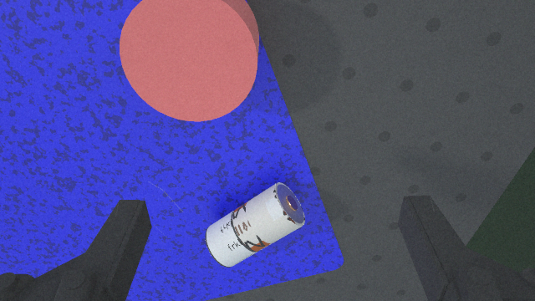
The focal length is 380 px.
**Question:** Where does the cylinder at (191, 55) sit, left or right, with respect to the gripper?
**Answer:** Left

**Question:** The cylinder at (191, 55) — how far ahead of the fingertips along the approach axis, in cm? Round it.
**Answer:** ~5 cm

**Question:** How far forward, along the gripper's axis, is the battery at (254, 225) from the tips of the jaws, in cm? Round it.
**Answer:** ~6 cm

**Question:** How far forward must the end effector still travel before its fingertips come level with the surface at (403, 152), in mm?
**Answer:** ~83 mm

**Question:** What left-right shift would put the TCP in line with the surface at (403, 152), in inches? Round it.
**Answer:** 3 in to the right

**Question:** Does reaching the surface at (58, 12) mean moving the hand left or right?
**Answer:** Left

